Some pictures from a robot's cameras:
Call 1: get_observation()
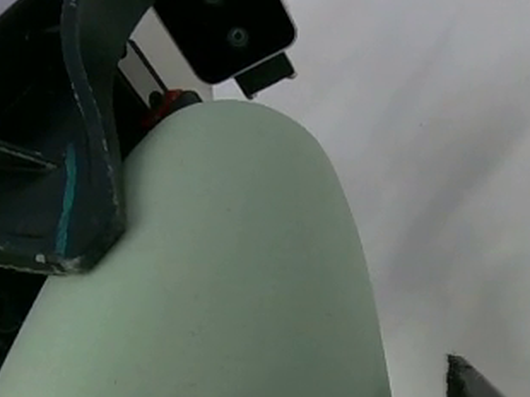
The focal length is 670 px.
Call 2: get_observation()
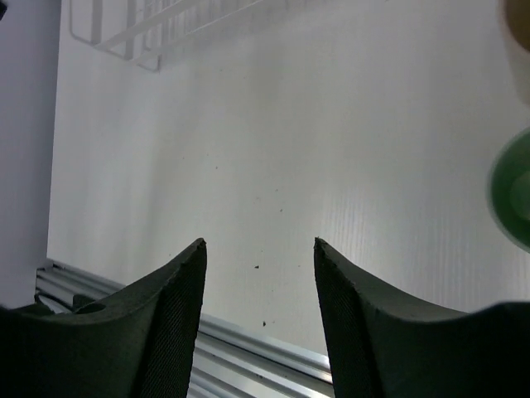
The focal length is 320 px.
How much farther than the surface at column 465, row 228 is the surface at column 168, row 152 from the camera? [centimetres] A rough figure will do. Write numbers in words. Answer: twenty-four centimetres
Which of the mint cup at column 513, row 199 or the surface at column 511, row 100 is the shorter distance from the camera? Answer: the mint cup at column 513, row 199
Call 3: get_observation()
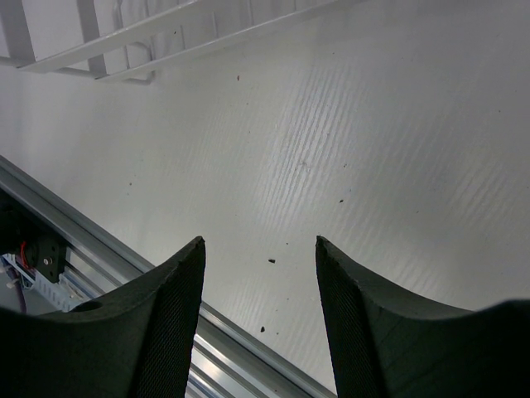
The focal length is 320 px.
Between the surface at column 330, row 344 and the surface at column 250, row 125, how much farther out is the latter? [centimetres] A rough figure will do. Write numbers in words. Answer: thirteen centimetres
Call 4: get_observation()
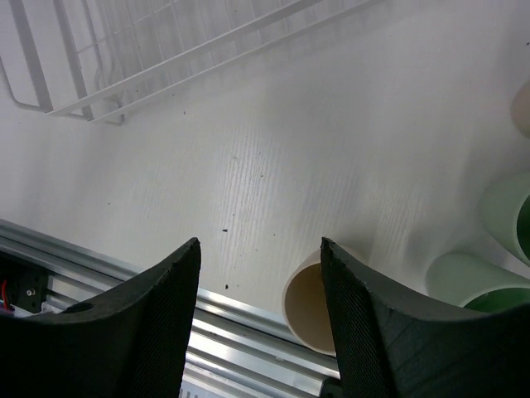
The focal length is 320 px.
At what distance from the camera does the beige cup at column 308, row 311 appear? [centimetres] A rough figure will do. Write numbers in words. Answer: twenty-nine centimetres
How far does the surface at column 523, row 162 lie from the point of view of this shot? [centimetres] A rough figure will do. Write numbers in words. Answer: twenty-nine centimetres
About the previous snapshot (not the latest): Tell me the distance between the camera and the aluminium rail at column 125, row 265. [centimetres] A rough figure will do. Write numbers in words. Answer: thirty-seven centimetres
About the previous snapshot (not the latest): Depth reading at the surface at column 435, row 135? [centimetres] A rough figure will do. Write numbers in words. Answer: twenty centimetres
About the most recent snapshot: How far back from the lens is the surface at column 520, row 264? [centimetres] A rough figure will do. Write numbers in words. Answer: thirty centimetres
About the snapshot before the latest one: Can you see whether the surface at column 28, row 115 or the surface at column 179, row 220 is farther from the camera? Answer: the surface at column 28, row 115
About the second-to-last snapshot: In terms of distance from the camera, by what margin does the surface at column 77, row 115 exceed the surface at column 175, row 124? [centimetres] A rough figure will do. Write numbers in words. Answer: six centimetres
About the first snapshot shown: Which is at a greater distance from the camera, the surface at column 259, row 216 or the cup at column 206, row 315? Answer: the surface at column 259, row 216
